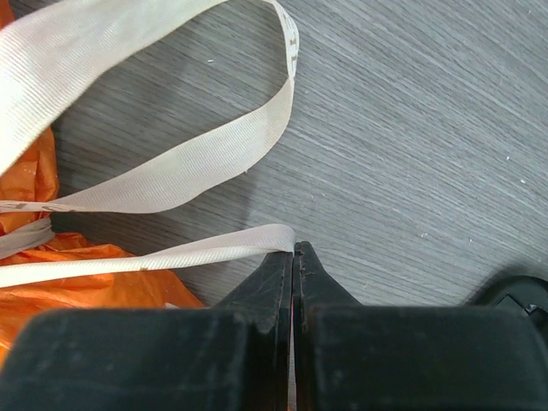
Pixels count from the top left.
The distance from the camera to the spot at pixel (265,189) is 20 cm.
The camera sees the spot at pixel (132,127) at a depth of 18 cm.
The spot at pixel (198,64) lies at roughly 17 cm from the camera.
The distance separating the spot at pixel (86,291) and the spot at pixel (379,151) is roughly 16 cm.
From the camera's viewpoint, the closer of the spot at pixel (119,50) and the spot at pixel (221,289) is the spot at pixel (119,50).
The distance between the lens and the spot at pixel (379,151) is 20 cm.
A straight line from the spot at pixel (132,127) to the spot at pixel (198,64) would be 4 cm long.
